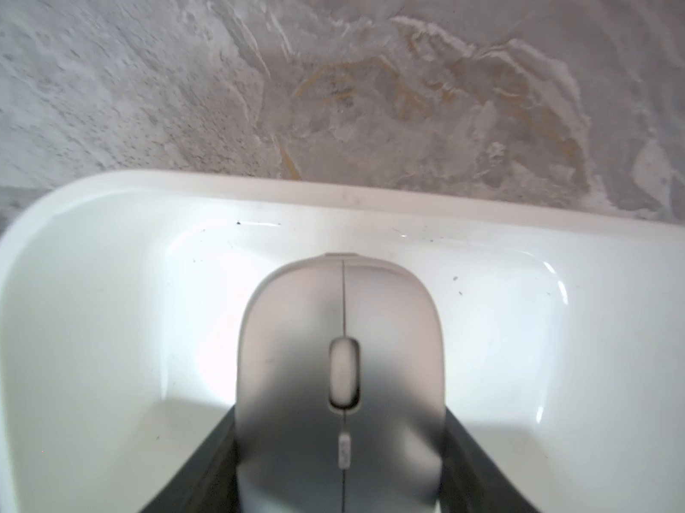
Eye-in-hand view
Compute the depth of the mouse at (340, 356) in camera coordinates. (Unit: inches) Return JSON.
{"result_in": 2.8}
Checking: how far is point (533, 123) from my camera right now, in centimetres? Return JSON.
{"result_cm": 14.4}
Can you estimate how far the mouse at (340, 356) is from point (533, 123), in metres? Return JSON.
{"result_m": 0.147}
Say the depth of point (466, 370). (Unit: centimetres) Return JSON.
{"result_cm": 16.2}
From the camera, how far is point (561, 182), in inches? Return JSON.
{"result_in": 5.9}
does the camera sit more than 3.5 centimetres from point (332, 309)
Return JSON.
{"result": true}
